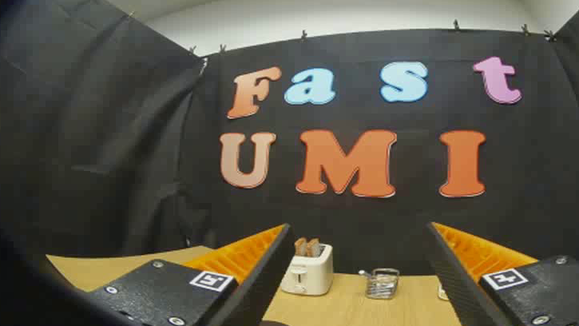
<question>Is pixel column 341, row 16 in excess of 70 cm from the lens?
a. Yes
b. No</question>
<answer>a</answer>
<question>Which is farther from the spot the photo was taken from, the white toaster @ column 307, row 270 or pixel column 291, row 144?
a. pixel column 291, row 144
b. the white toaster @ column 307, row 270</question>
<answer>a</answer>
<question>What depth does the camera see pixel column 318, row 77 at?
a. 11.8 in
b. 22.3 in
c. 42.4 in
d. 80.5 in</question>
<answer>c</answer>
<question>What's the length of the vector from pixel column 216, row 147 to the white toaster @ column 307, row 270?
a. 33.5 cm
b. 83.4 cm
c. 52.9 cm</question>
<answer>b</answer>
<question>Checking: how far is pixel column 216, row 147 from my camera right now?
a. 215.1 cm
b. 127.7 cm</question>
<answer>b</answer>
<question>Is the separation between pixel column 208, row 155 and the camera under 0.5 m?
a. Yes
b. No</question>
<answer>b</answer>
